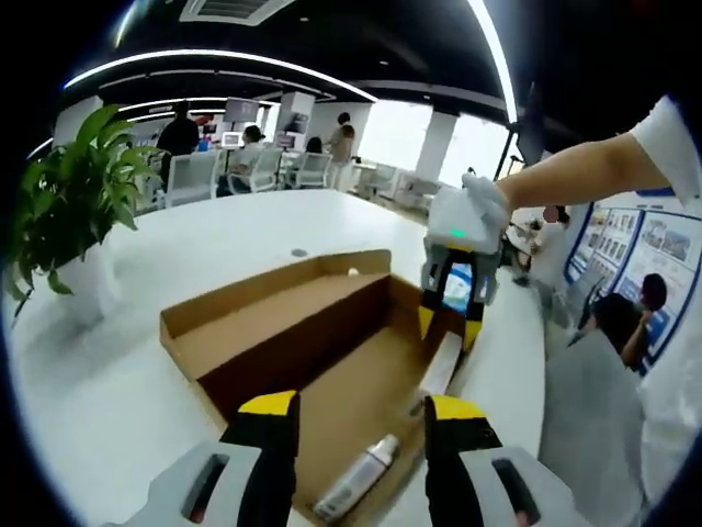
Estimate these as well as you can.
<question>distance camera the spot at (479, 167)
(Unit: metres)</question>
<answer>Depth: 3.731 m.</answer>
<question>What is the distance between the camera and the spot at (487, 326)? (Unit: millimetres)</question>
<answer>It's 452 mm away.</answer>
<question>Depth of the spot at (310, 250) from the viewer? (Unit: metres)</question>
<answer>0.548 m from the camera.</answer>
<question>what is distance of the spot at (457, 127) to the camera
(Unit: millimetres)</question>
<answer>The spot at (457, 127) sits about 3633 mm away.</answer>
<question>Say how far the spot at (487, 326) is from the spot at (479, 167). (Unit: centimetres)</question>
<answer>I'd say 460.6 cm.</answer>
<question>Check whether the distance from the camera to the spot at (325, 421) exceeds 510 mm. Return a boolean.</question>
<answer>false</answer>
